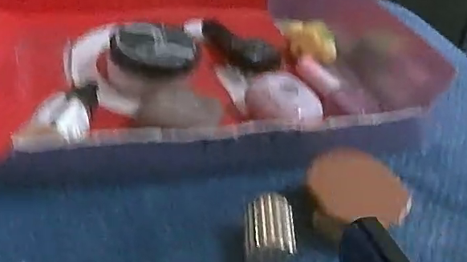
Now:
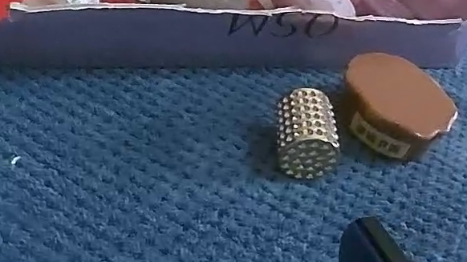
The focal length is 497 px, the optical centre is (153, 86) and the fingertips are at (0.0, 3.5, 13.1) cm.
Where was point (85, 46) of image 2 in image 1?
[79, 168]
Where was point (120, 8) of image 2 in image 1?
[107, 142]
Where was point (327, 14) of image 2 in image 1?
[290, 129]
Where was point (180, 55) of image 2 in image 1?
[163, 166]
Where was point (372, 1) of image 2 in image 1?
[340, 95]
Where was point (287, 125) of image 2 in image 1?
[252, 232]
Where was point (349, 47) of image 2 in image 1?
[315, 145]
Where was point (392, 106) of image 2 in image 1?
[347, 204]
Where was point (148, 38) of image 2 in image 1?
[132, 160]
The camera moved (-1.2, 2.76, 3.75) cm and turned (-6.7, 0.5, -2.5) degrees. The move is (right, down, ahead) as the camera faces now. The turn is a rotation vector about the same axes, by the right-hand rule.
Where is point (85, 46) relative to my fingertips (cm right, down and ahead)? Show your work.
In image 1: (79, 168)
Lens distortion: small
Without the rotation = (79, 168) rotated by (6.7, -0.5, 2.5) degrees = (73, 106)
Parallax in y = 106 - 46 = 60 px
Pixels from centre = 106 - 86 = 20 px
Depth = (focal length · move down - pixels from centre · move ahead) / parallax = (497 · 2.76 - 20 · 3.75) / 60 = (1371.72 - 75) / 60 = 1296.72 / 60 = 21.6 cm
Right of the camera = (x - centre x) · depth / focal length = (85 - 153) · 21.6 / 497 = -3.0 cm
Down from the camera = (y - centre y) · depth / focal length = (46 - 86) · 21.6 / 497 = -1.7 cm
From the fingertips = (right, down, depth) - fingertips = (-3.0, -1.7, 21.6) - (0.0, 3.5, 13.1) = (-3.0, -5.2, 8.5) cm
Is that point where the fingertips would close? no
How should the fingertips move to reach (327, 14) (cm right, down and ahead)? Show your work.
In image 1: (290, 129)
Lens distortion: large, but it mostly cancels out here
Without the rotation = (290, 129) rotated by (6.7, -0.5, 2.5) degrees = (284, 77)
Parallax in y = 77 - 14 = 63 px
Pixels from centre = 77 - 86 = -9 px
Depth = (focal length · move down - pixels from centre · move ahead) / parallax = (497 · 2.76 - (-9) · 3.75) / 63 = (1371.72 - (-33.75)) / 63 = 1405.47 / 63 = 22.3 cm
Right of the camera ≈ 8.2 cm
Down from the camera ≈ -3.4 cm
From the fingertips = (right, down, depth) - fingertips = (8.2, -3.4, 22.3) - (0.0, 3.5, 13.1) = (8.2, -6.9, 9.2) cm
Is that point where the fingertips would close? no
